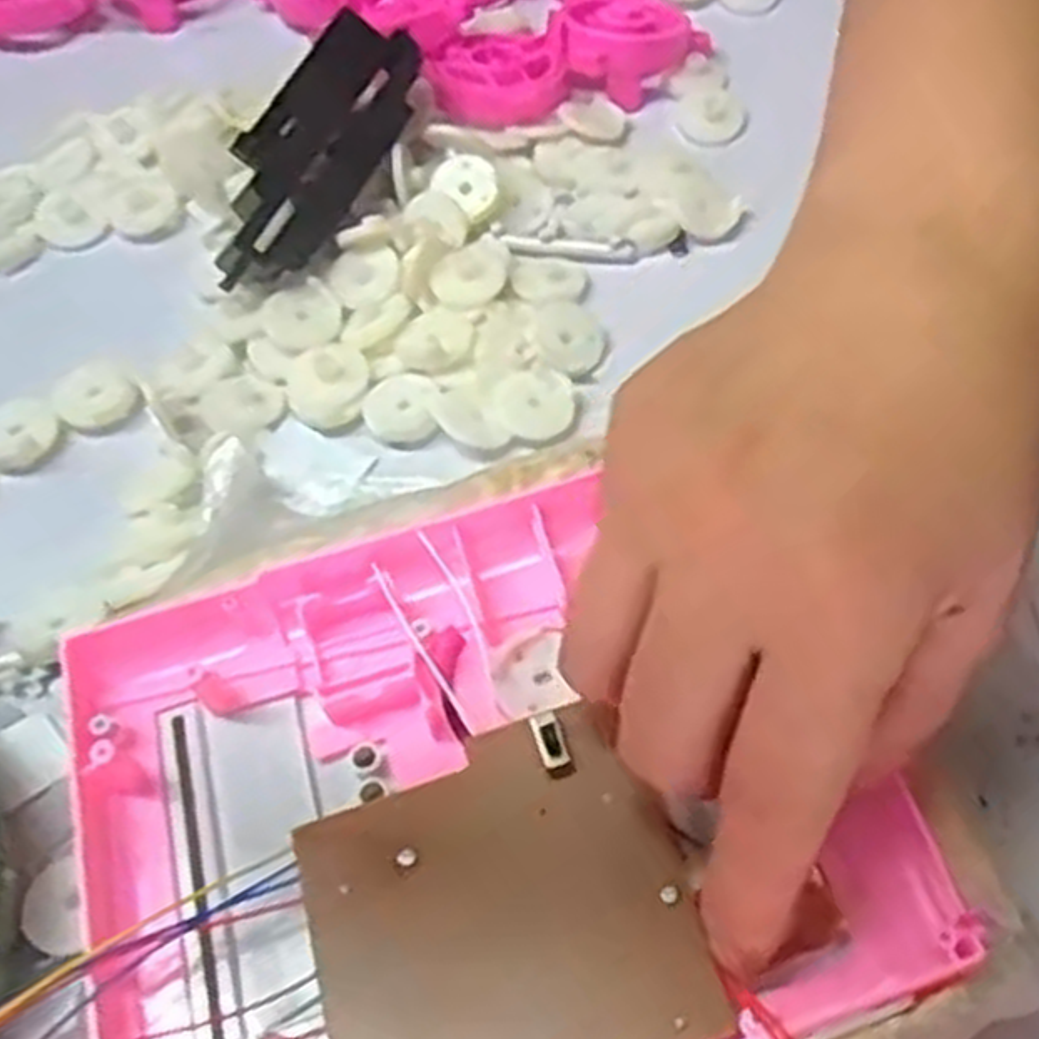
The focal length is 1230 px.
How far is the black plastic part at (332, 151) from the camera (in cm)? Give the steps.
Edges: (388, 32), (228, 291)
True size ≈ 9.7 cm
Size in pixels = √((388 − 228)² + (291 − 32)²) = 304 px
Distance = focal length × true size / size in pixels = 1230 × 9.7 / 304 = 39.2 cm
